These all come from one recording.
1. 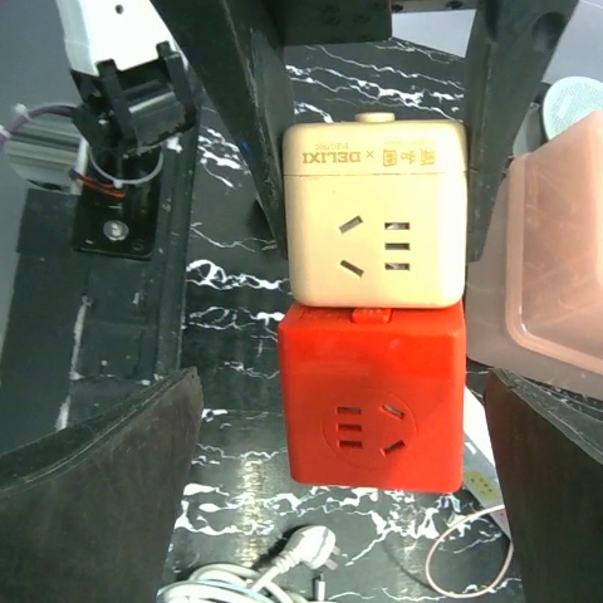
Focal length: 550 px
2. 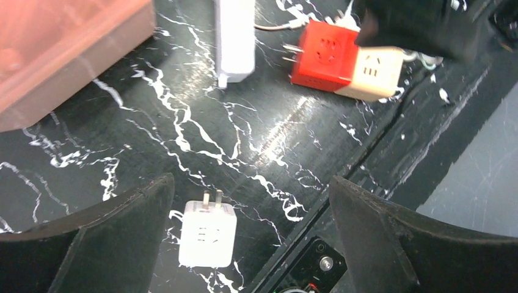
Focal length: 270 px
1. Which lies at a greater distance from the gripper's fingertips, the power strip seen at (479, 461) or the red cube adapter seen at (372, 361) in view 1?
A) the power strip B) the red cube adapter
A
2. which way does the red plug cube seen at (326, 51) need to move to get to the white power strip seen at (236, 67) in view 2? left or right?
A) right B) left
B
